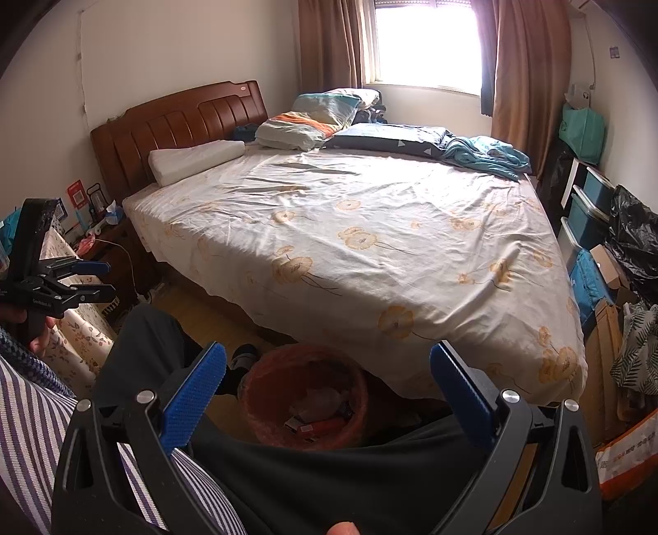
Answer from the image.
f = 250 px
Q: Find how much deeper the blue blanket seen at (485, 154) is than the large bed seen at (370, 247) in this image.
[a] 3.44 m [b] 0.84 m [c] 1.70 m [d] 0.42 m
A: [d]
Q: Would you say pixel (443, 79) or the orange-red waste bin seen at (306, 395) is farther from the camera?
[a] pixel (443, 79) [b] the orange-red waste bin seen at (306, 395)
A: [a]
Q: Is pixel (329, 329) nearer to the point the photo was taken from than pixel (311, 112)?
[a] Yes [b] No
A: [a]
